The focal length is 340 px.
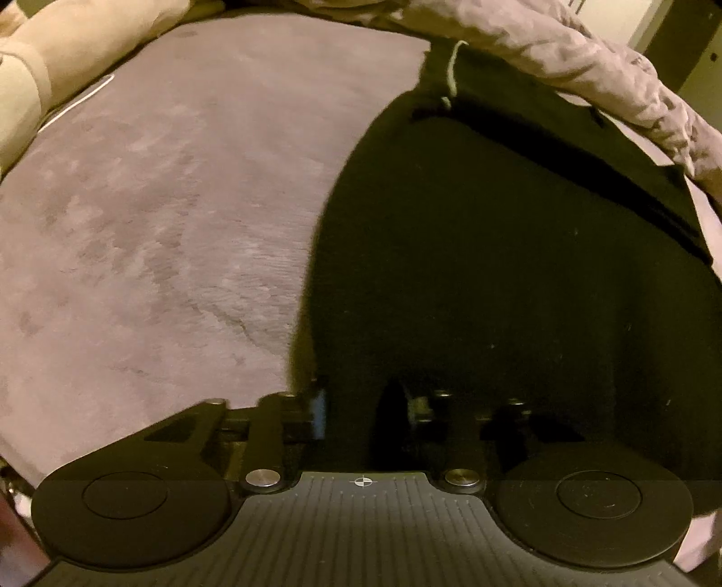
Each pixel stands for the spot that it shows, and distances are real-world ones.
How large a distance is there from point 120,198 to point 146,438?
0.173 meters

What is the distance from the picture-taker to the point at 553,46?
1.333 feet

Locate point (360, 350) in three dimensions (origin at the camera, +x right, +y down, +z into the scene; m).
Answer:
(-0.001, 0.021, 0.139)

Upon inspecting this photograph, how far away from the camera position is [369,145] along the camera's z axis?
0.210 metres

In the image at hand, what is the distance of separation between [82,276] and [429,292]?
0.194 metres

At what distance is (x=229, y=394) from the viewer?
14.0 cm

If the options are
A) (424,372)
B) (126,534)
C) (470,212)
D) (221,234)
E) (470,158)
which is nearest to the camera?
(126,534)

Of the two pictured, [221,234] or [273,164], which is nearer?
[221,234]

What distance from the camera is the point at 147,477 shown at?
5.2 cm

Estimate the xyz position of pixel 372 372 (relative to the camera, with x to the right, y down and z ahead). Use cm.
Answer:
(0.4, 3.0, 13.5)

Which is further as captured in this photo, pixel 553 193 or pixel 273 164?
pixel 553 193

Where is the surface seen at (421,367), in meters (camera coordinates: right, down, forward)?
(0.026, 0.029, 0.141)

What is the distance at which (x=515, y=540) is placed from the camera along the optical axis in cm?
4.1

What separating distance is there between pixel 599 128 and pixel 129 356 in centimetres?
63.4

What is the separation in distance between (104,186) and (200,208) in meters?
0.082

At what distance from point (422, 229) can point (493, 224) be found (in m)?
0.056

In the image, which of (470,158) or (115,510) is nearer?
(115,510)

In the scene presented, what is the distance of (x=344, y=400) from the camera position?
0.126m

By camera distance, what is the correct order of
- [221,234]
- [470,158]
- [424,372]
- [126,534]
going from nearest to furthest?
[126,534] < [424,372] < [221,234] < [470,158]

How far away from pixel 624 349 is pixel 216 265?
0.859 feet

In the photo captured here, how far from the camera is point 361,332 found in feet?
0.469

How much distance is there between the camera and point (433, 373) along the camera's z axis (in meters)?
0.141

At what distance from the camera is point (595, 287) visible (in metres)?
0.197
